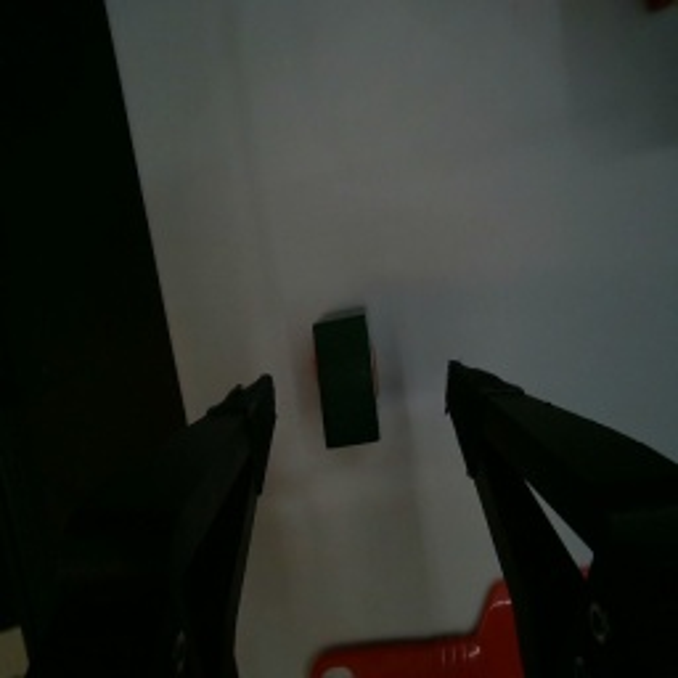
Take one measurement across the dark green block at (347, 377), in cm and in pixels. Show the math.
Physical span ≈ 2.2 cm
Edges: (320, 381), (375, 374)
Span in the image = √((375 - 320)² + (381 - 374)²) = 55 px
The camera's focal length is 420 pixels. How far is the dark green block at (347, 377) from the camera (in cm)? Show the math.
Depth = focal length × physical span / span in the image = 420 × 2.2 / 55 = 16.8 cm
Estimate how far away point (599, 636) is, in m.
0.074
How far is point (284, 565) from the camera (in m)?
0.198
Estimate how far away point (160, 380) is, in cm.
19.3
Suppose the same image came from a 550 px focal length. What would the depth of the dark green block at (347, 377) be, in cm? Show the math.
Depth = focal length × physical span / span in the image = 550 × 2.2 / 55 = 22.0 cm
